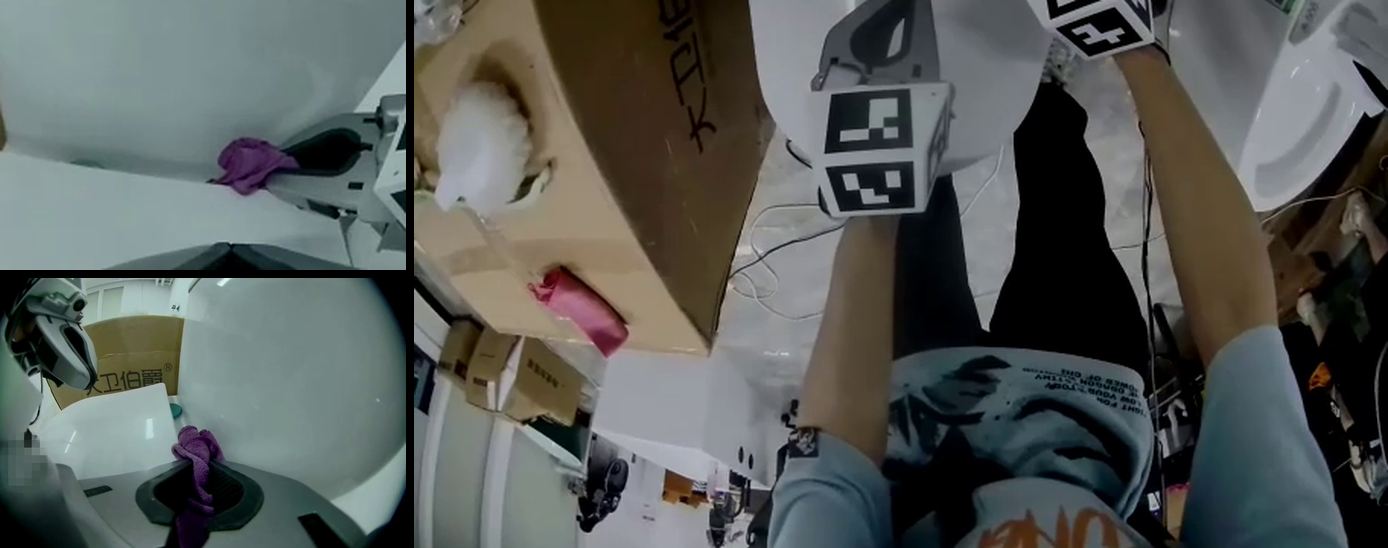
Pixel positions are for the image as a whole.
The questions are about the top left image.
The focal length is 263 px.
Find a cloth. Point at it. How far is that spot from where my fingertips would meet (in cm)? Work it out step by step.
Where the fingertips would meet: at (246, 236), depth ≈ 11.0 cm
Cloth: at (253, 162), depth ≈ 23.6 cm
Ahead = object depth - fingertip depth = 23.6 - 11.0 = 12.6 cm
Right of the fingertips ≈ 1.5 cm
Down from the fingertips ≈ -1.0 cm
Straight-line distance = √(ahead² + right² + down²) = √(12.6² + 1.5² + (-1.0)²) = 12.7 cm
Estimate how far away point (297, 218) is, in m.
0.250
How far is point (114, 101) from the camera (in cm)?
21.3
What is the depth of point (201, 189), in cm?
23.1
